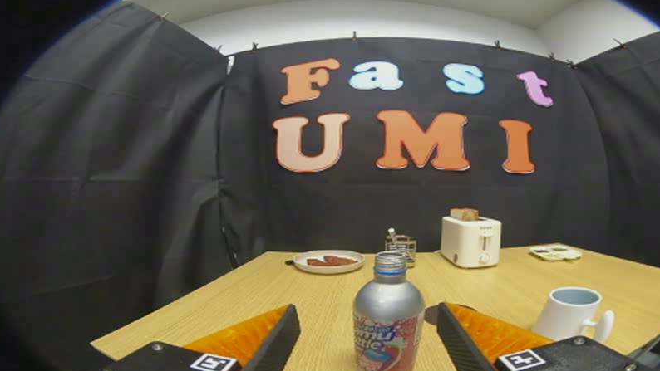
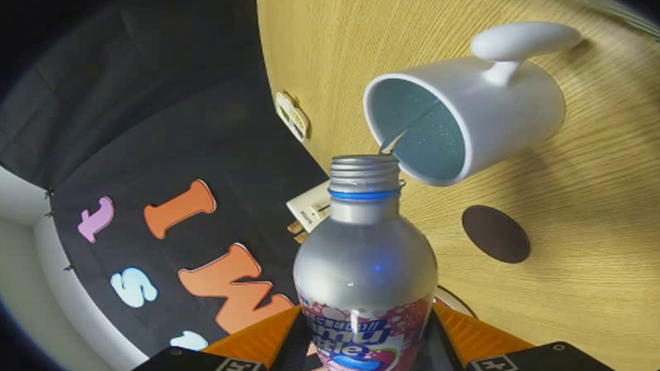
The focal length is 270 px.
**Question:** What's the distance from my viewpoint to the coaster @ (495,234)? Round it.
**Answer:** Seen from the camera, the coaster @ (495,234) lies at a depth of 21 cm.

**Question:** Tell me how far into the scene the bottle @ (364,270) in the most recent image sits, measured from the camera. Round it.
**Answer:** From the lens, the bottle @ (364,270) in the most recent image is about 9 cm away.

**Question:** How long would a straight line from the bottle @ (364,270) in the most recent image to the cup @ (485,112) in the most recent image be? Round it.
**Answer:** Straight-line distance, the bottle @ (364,270) in the most recent image to the cup @ (485,112) in the most recent image: 8 cm.

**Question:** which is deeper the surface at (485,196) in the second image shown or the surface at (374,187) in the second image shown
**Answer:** In terms of distance to the camera, between the surface at (485,196) in the second image shown and the surface at (374,187) in the second image shown the larger belongs to the surface at (485,196) in the second image shown.

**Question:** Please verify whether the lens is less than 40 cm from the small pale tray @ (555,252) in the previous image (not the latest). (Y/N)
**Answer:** N

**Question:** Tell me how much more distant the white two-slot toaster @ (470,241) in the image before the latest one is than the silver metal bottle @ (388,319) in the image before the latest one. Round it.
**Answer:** The range offset of the white two-slot toaster @ (470,241) in the image before the latest one beyond the silver metal bottle @ (388,319) in the image before the latest one is 40 cm.

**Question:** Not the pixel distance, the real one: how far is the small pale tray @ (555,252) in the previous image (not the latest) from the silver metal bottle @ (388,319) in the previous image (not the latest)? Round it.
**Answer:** The actual distance between the small pale tray @ (555,252) in the previous image (not the latest) and the silver metal bottle @ (388,319) in the previous image (not the latest) is close to 78 cm.

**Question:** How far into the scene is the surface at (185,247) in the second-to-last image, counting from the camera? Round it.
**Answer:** The distance from the camera to the surface at (185,247) in the second-to-last image is 82 cm.

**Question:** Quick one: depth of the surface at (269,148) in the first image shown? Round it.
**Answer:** The range from the camera to the surface at (269,148) in the first image shown is 97 cm.

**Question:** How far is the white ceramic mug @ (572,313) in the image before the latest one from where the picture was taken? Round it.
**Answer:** The distance between the camera and the white ceramic mug @ (572,313) in the image before the latest one comes out to 18 cm.

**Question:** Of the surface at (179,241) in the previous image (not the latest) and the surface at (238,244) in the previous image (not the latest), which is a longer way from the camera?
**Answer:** Comparing the surface at (179,241) in the previous image (not the latest) with the surface at (238,244) in the previous image (not the latest), the object at greater depth is the surface at (238,244) in the previous image (not the latest).

